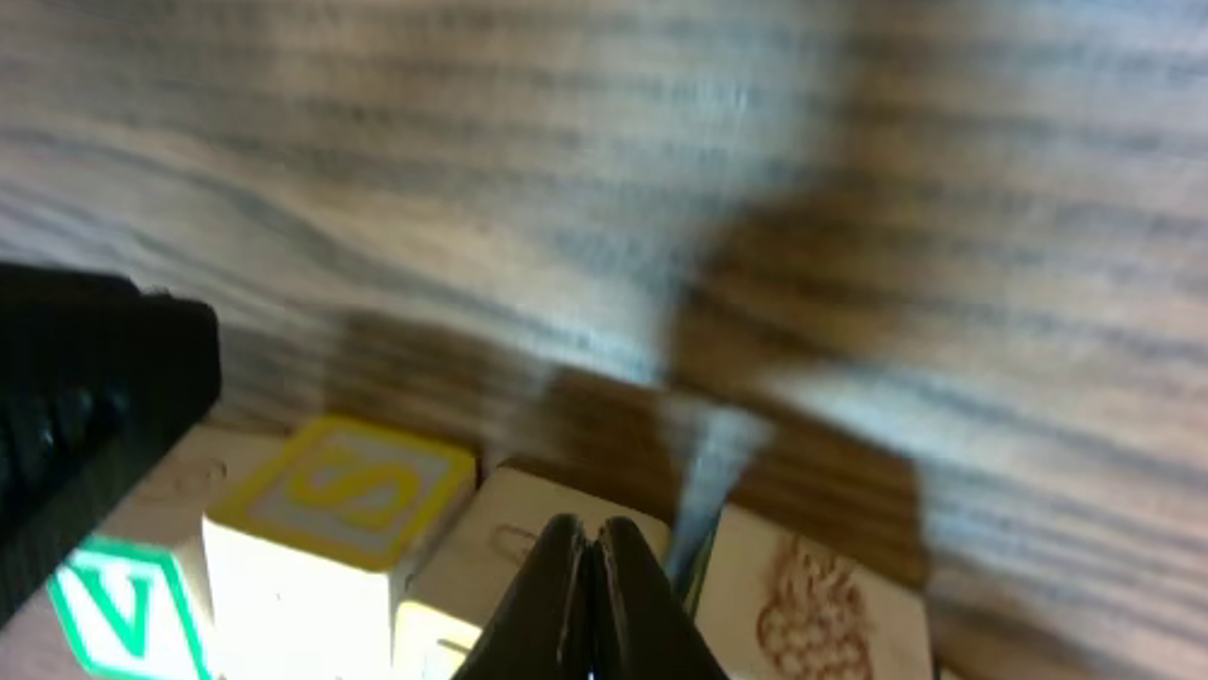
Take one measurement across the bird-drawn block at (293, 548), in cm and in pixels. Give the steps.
Real span ~ 2.9 cm
Edges: (208, 515), (401, 590)
Span in pixels = sqrt((401 - 208)**2 + (590 - 515)**2) = 207 px
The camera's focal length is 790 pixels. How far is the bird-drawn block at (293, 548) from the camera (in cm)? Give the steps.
Distance from the camera = focal length * real span / span in pixels = 790 * 2.9 / 207 = 11.1 cm
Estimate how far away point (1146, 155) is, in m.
0.08
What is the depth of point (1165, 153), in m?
0.08
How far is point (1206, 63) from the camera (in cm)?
7.8
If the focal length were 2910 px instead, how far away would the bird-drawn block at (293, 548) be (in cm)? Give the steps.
Distance from the camera = focal length * real span / span in pixels = 2910 * 2.9 / 207 = 40.8 cm
